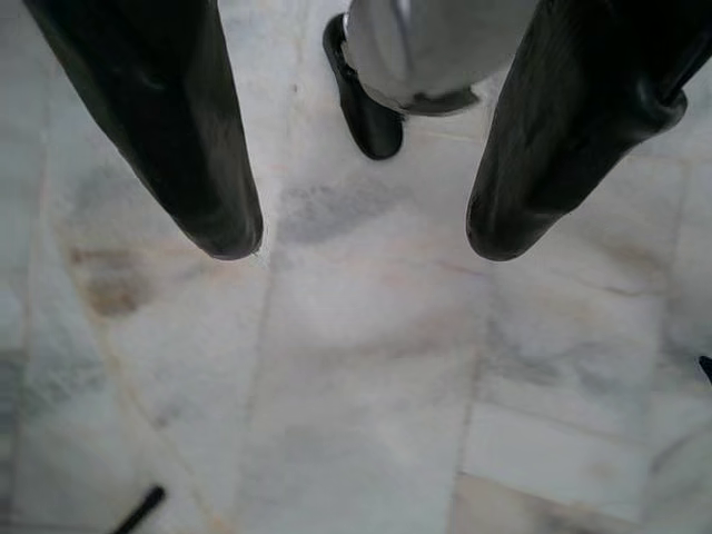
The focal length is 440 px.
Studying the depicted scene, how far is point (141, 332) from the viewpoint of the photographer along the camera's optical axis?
0.61 metres

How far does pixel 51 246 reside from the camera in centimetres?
59.1

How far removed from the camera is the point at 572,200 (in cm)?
7.1

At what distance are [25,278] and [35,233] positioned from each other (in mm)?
63

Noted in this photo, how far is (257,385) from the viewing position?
2.030 feet

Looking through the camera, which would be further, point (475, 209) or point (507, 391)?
point (507, 391)

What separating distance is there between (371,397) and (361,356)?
6.2 centimetres

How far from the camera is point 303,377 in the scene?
621 mm

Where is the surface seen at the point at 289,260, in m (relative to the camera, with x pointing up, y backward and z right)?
(0.015, -0.605, -0.090)

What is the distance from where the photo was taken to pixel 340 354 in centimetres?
62.1

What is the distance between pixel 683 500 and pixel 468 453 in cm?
38.1

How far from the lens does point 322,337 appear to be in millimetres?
618

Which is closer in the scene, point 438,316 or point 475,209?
point 475,209

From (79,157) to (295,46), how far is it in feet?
1.05

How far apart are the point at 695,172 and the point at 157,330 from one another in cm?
79.3

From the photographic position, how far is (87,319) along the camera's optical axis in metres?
0.60

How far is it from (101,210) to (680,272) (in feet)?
2.68

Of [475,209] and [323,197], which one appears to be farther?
[323,197]

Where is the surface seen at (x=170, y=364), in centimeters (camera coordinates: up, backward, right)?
(-12.9, -61.1, -25.6)

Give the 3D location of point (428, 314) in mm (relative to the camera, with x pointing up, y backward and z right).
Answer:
(-60, -623, 102)

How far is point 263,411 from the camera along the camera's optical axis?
2.041 feet
